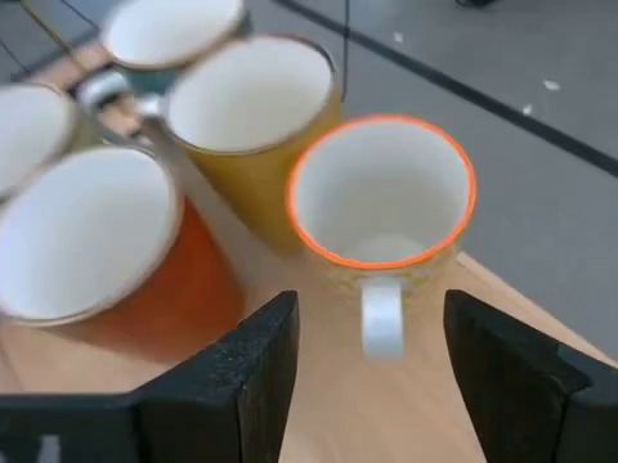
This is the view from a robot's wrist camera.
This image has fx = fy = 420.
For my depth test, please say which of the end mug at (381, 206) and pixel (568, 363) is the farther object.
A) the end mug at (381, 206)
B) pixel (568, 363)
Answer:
A) the end mug at (381, 206)
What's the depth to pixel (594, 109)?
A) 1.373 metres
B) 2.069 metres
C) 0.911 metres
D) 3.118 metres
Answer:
A) 1.373 metres
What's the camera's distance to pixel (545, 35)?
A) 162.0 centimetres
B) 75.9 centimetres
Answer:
A) 162.0 centimetres
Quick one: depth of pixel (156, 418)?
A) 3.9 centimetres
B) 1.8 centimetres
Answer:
A) 3.9 centimetres
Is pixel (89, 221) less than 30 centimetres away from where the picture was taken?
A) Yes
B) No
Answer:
A) Yes
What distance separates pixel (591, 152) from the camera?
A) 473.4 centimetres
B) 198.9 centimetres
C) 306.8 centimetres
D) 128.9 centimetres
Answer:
D) 128.9 centimetres
